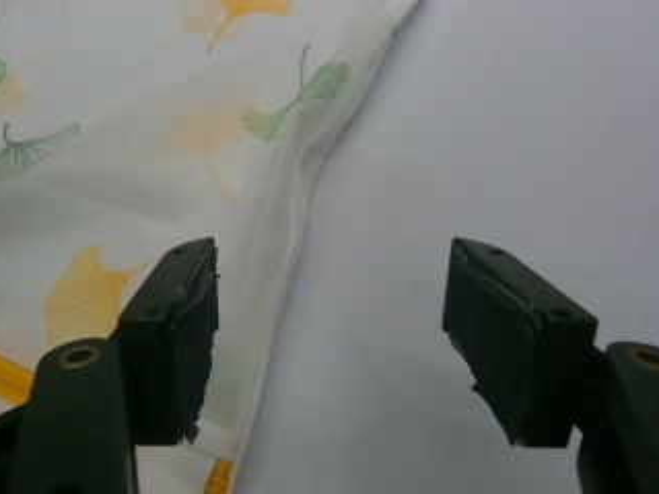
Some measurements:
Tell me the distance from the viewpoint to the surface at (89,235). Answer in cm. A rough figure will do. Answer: It's roughly 17 centimetres from the lens.
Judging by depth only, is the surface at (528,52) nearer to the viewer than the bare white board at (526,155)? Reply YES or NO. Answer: NO
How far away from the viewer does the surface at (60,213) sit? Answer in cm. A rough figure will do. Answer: That's 18 centimetres.
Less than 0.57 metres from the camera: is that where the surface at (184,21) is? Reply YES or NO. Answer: YES
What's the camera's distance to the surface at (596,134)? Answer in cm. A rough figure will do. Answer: 18 centimetres.
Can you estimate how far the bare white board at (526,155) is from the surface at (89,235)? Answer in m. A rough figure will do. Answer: About 0.18 metres, straight-line.
